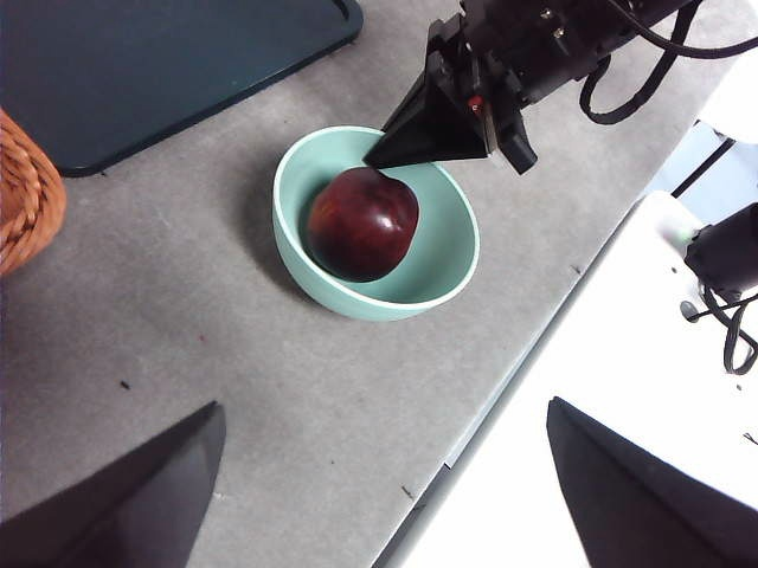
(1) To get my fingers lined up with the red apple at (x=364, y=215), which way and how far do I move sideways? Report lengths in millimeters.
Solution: Left: 14 millimeters.
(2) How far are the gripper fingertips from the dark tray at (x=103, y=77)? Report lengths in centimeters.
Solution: Approx. 30.2 centimeters.
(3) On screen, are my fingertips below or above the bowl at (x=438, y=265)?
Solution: Below.
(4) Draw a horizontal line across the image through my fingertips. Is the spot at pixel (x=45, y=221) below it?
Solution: No.
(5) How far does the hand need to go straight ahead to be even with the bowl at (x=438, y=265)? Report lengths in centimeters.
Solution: Approx. 20.4 centimeters.
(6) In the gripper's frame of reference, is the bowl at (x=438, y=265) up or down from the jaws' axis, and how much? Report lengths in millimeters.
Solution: Down: 32 millimeters.
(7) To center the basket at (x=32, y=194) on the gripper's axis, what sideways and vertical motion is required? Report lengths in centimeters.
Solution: Left: 14.9 centimeters; up: 2.7 centimeters.
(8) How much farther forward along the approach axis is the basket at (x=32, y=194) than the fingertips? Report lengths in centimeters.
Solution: Approx. 11.8 centimeters.
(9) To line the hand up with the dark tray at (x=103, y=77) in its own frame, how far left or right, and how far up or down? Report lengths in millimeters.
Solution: Left: 170 millimeters; up: 74 millimeters.
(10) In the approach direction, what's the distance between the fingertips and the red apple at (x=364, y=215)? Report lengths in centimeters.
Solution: Approx. 17.6 centimeters.
